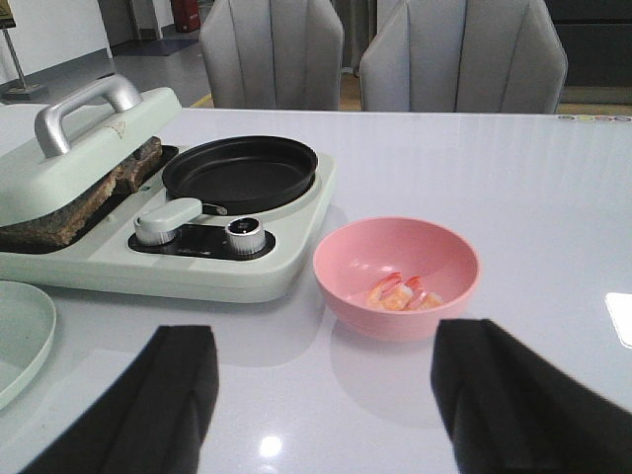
the spot at pixel (426, 331) distance from viewpoint ... 35.2 cm
viewer distance to the spot at pixel (250, 257) ... 40.4 cm
farther target (the spot at pixel (494, 218), the spot at pixel (532, 426)) ... the spot at pixel (494, 218)
the spot at pixel (247, 177) depth ... 54.8 cm
the spot at pixel (150, 345) distance from lens ... 10.0 cm
the spot at pixel (483, 393) to the spot at pixel (532, 426) dist ... 0.9 cm
distance from camera to the spot at pixel (483, 393) ... 8.4 cm
